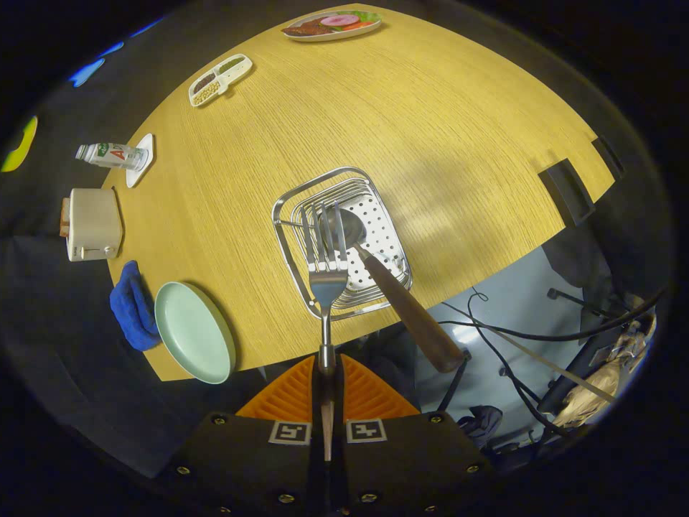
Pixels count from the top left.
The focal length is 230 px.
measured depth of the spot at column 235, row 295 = 29.8 cm
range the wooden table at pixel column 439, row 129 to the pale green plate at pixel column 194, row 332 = 50.3 cm
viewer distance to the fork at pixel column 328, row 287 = 13.4 cm
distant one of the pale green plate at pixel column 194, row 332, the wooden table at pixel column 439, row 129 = The pale green plate
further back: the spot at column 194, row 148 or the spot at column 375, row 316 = The spot at column 194, row 148
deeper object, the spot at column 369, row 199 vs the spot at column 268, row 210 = The spot at column 268, row 210
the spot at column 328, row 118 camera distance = 24.2 cm
